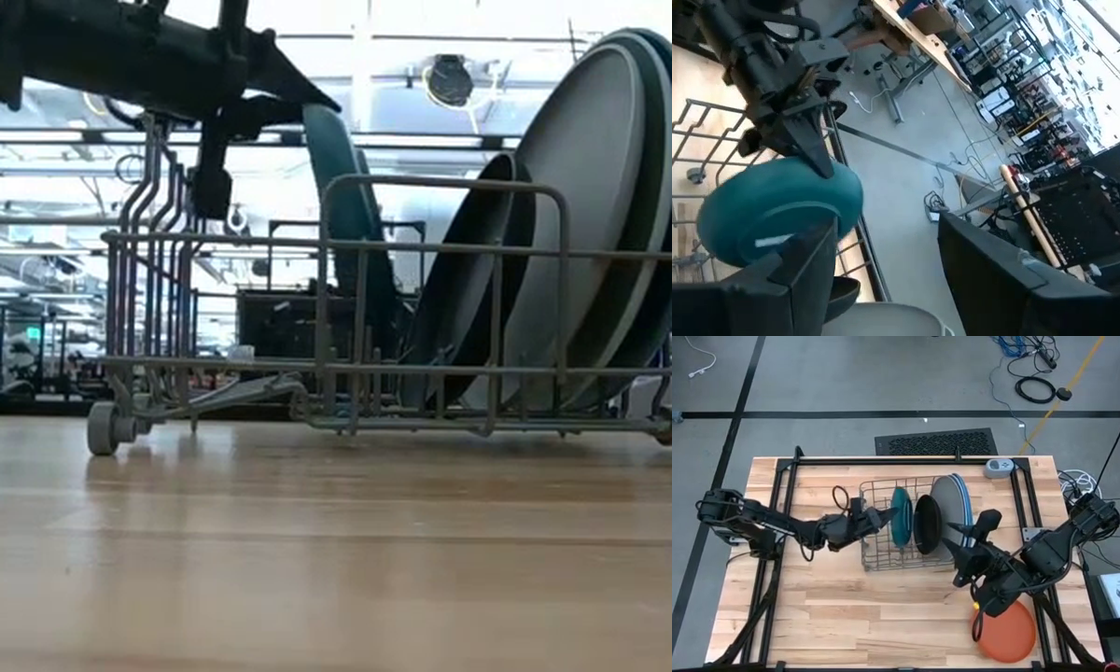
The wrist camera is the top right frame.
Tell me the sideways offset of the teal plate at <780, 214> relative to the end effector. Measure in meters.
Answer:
Around 0.089 m left.
